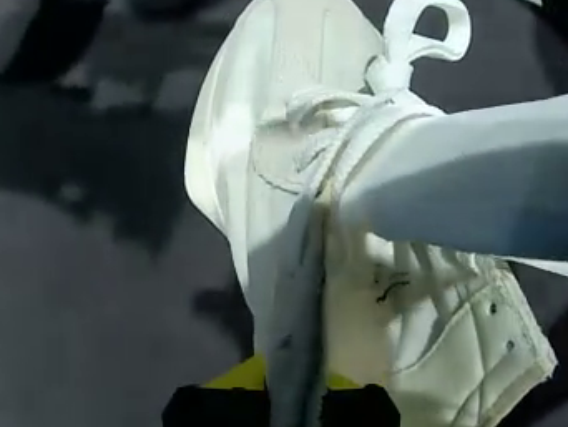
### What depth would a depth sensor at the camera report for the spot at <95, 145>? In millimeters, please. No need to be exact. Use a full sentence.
From the viewpoint of this photo, the spot at <95, 145> is 262 mm away.

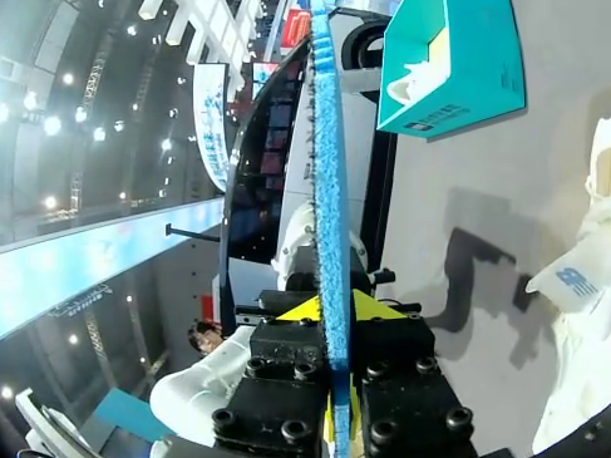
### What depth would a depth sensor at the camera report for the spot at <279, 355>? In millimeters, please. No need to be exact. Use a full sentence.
From the viewpoint of this photo, the spot at <279, 355> is 76 mm away.

